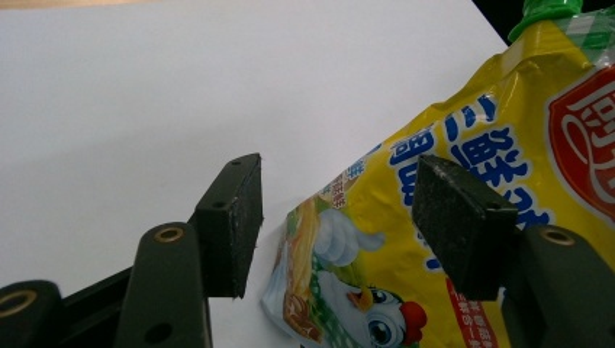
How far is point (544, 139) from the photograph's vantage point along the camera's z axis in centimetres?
10.0

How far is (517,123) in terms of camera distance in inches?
4.18

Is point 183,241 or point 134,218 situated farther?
point 134,218

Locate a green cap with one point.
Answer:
(546, 9)

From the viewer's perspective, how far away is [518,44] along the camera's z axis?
11.1cm

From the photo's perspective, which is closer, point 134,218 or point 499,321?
point 499,321

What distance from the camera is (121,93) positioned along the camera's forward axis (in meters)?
0.215

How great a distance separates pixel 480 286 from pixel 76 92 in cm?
24.4

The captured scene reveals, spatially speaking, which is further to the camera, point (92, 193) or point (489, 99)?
point (92, 193)

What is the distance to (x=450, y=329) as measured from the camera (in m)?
0.112

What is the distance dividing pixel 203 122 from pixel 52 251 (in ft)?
0.390

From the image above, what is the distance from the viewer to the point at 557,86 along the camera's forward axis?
9.8 centimetres

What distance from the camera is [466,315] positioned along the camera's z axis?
4.29 inches

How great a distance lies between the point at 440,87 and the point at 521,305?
0.372 meters

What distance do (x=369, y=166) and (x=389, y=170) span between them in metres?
0.012

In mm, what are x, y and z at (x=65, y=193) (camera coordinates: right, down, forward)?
(-137, 11, 178)

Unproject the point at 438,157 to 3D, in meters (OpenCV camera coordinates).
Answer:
(0.048, -0.006, 0.114)

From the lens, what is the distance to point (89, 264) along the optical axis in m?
0.169
